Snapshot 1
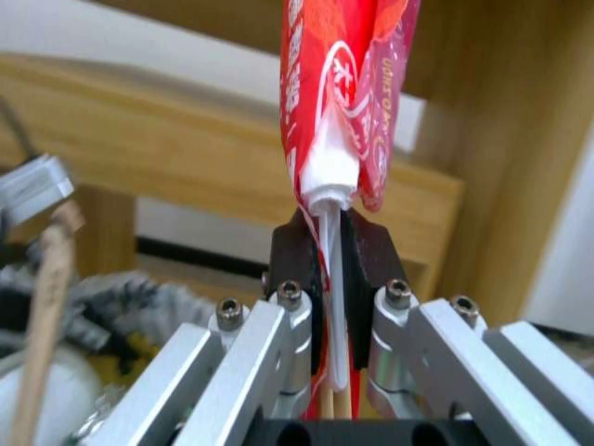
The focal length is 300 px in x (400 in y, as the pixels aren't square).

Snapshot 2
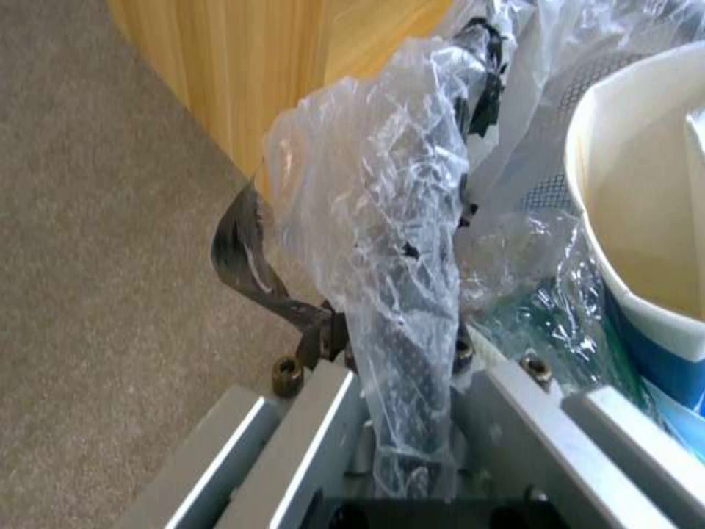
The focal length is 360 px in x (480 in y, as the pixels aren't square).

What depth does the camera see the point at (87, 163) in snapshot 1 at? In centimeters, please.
About 33.2 cm
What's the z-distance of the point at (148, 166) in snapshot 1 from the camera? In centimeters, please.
About 33.5 cm
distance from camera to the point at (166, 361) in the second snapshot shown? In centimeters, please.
About 38.1 cm
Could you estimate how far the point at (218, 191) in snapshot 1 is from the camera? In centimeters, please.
About 34.3 cm
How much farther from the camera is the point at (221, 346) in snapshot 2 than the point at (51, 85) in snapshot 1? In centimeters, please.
9.2 cm
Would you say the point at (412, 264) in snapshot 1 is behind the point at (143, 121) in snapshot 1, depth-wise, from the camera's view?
Yes
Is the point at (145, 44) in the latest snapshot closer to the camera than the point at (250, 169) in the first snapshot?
No
